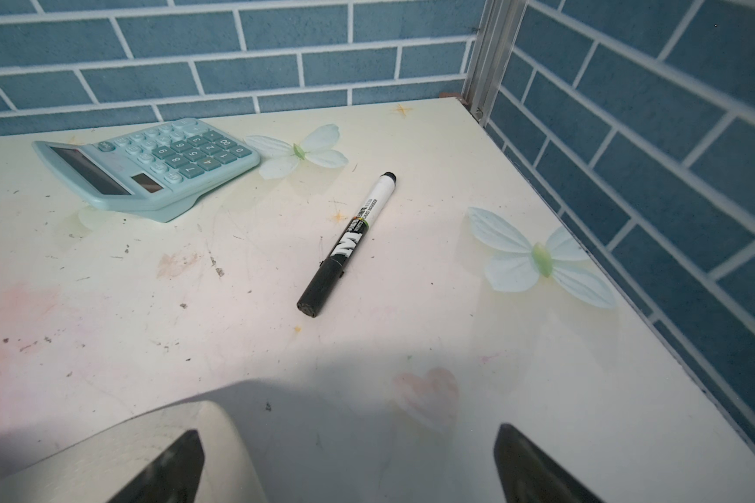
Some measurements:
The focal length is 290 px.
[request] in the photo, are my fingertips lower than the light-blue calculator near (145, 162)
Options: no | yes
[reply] yes
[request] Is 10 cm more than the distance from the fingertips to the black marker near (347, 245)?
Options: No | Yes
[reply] No
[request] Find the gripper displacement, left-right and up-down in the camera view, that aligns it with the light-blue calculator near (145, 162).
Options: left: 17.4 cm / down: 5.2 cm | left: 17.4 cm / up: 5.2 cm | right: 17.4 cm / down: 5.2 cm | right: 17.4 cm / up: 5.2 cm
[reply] left: 17.4 cm / up: 5.2 cm
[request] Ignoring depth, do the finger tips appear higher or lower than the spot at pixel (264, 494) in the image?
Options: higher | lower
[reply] higher
